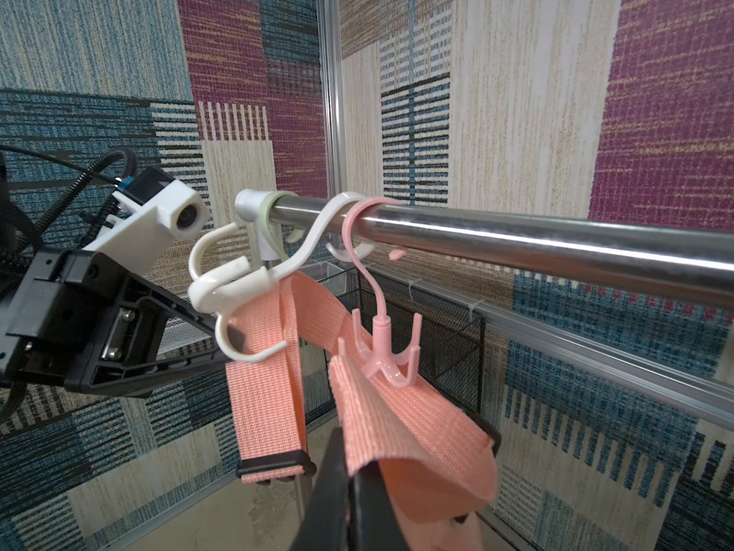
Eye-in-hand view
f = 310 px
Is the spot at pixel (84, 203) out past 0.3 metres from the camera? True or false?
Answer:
True
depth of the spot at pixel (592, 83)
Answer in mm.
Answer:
Approx. 356 millimetres
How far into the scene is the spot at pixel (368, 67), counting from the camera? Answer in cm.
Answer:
Approx. 60.1 centimetres
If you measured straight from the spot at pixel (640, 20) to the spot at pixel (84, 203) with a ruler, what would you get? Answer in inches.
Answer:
Approx. 29.0 inches
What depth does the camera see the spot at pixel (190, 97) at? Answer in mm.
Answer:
Approx. 521 millimetres
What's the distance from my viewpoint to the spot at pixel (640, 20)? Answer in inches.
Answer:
Approx. 12.5 inches
